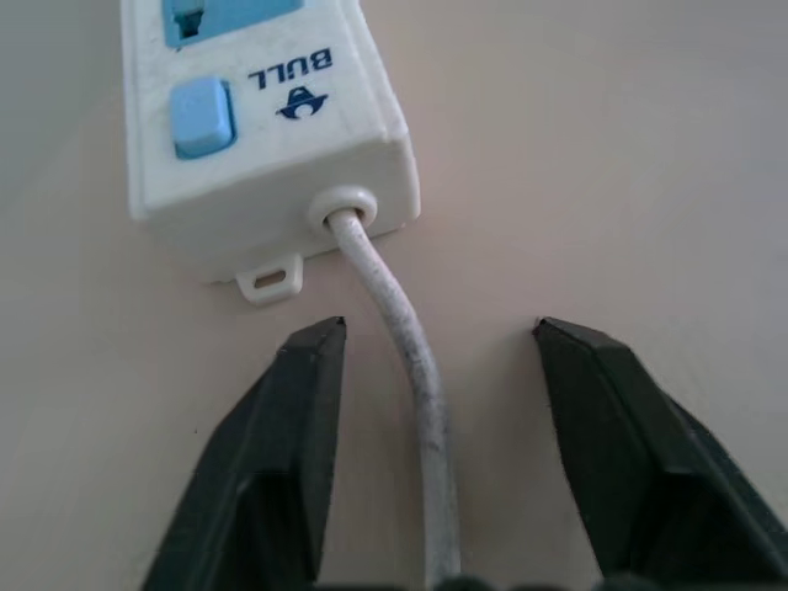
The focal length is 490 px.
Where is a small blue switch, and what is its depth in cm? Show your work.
Position in the image: (201, 110)
Edge pixels: (171, 122), (232, 113)
Apparent size = √((232 - 171)² + (122 - 113)²) = 62 px
True size ≈ 1.2 cm
Distance = focal length · true size / apparent size = 490 · 1.2 / 62 = 9.5 cm
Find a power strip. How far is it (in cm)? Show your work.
Position in the image: (266, 126)
Edge pixels: (128, 154), (410, 144)
Apparent size = √((410 - 128)² + (154 - 144)²) = 282 px
True size ≈ 5.9 cm
Distance = focal length · true size / apparent size = 490 · 5.9 / 282 = 10.3 cm
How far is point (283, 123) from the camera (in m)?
0.10
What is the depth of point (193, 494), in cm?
6.2
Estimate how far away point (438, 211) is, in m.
0.12
